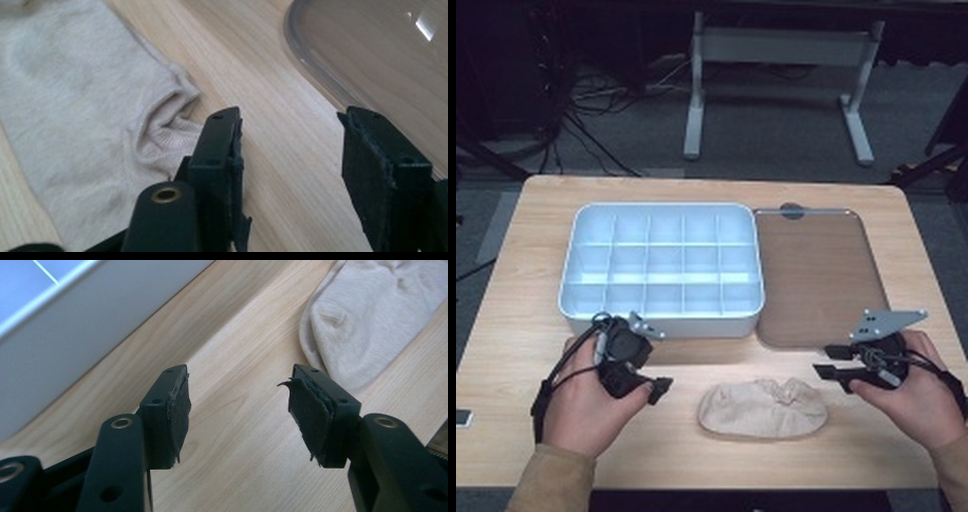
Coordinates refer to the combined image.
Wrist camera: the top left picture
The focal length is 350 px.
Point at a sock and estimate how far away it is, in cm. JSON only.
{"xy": [76, 103], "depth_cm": 17.7}
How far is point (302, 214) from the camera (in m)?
0.158
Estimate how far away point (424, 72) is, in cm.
18.6
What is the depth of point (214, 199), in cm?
7.5
